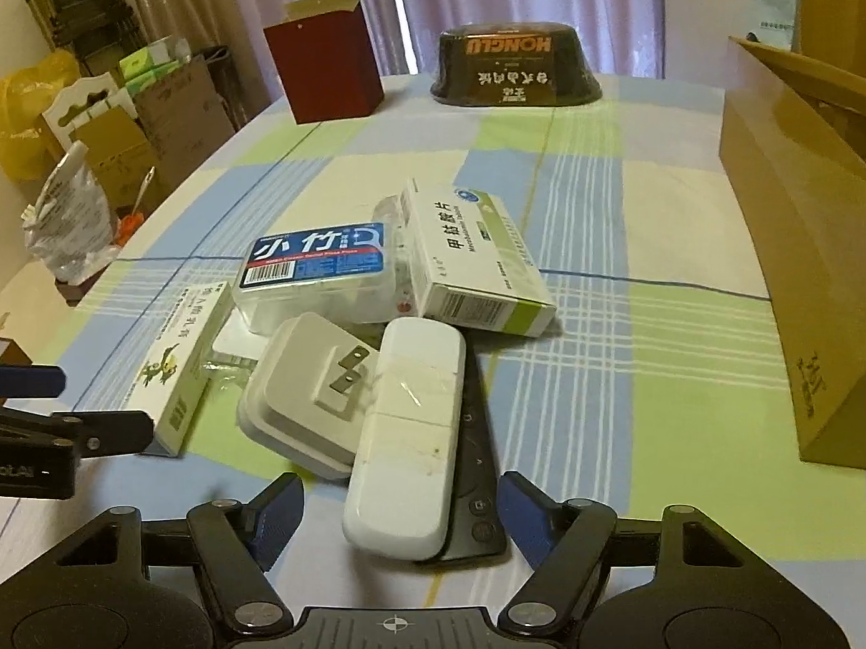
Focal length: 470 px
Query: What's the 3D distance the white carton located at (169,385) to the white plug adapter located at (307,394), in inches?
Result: Roughly 4.2in.
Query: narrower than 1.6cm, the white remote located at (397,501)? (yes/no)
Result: No
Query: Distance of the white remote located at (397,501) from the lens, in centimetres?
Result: 16.9cm.
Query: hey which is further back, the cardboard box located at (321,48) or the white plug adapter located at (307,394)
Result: It would be the cardboard box.
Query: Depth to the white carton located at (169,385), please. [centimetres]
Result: I'd say 24.6cm.
